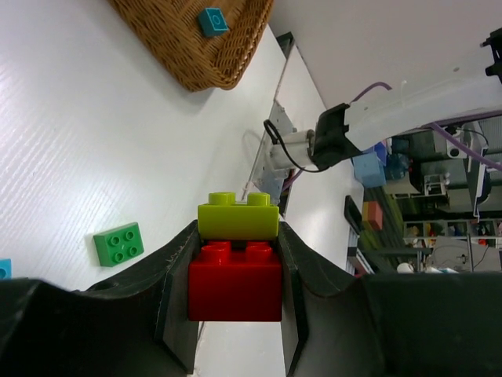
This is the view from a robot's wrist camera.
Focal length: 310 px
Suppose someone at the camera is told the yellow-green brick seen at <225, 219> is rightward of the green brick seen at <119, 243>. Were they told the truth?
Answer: yes
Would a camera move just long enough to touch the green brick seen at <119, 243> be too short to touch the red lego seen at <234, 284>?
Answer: no
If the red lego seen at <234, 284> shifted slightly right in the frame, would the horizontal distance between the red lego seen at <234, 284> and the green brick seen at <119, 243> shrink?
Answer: no
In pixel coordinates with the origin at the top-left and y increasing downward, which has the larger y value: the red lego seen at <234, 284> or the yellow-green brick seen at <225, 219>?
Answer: the red lego
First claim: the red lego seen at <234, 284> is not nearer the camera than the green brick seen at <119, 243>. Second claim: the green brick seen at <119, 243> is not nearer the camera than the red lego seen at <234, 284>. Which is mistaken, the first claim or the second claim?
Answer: the first claim
